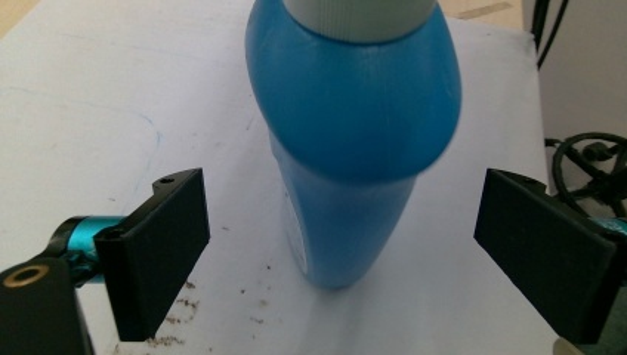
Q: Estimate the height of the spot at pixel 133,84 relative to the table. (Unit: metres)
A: 0.000
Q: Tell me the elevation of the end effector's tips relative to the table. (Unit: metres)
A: 0.114
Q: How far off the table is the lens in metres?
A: 0.218
